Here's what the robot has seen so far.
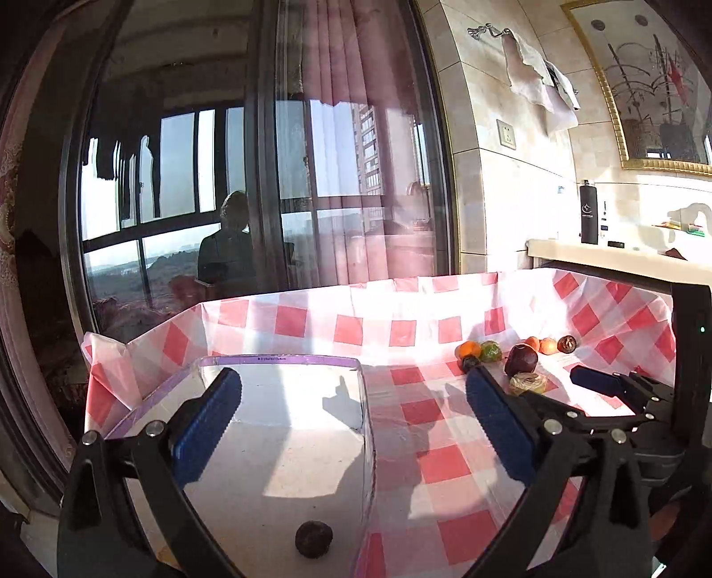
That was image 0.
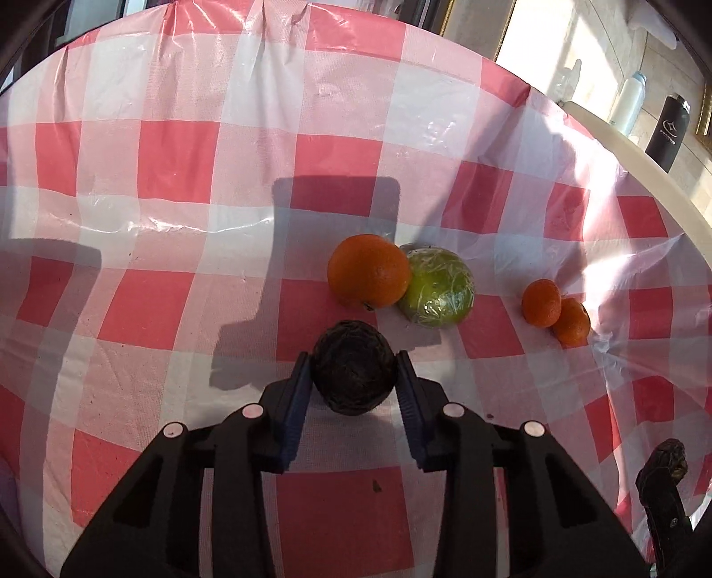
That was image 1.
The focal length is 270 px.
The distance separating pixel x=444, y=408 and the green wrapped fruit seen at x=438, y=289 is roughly 0.09 m.
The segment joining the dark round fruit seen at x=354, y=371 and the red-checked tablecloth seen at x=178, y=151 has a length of 0.16 m.
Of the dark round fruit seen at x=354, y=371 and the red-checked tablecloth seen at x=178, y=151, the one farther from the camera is the red-checked tablecloth.
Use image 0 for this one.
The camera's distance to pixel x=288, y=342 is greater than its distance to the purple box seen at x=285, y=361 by 0.16 m.
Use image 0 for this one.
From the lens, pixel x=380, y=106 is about 0.72 m away.
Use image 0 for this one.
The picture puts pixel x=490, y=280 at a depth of 0.56 m.
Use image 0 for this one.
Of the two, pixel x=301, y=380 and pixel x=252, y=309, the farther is pixel x=252, y=309.
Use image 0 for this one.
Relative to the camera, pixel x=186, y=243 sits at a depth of 0.62 m.
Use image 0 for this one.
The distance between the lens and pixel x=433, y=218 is 0.82 m.
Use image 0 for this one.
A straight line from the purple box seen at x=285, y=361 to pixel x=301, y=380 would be 0.03 m long.
